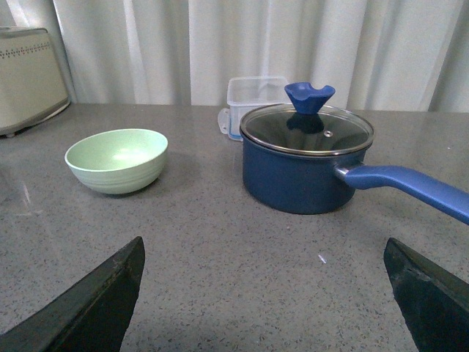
**How much do the fingers need to go left or right to get in line with the blue handle seen at (438, 194)? Roughly is fine.**
right 157 millimeters

**How much do the fingers need to go left or right to get in line with the green bowl seen at (118, 161)? Roughly is fine.**
left 191 millimeters

**How far away from the viewer does the blue handle seen at (438, 194) sit? Roughly is fine.**
234 millimeters

**Where along the depth axis is the green bowl seen at (118, 161), counting from the camera? Roughly is fine.**
455 millimeters

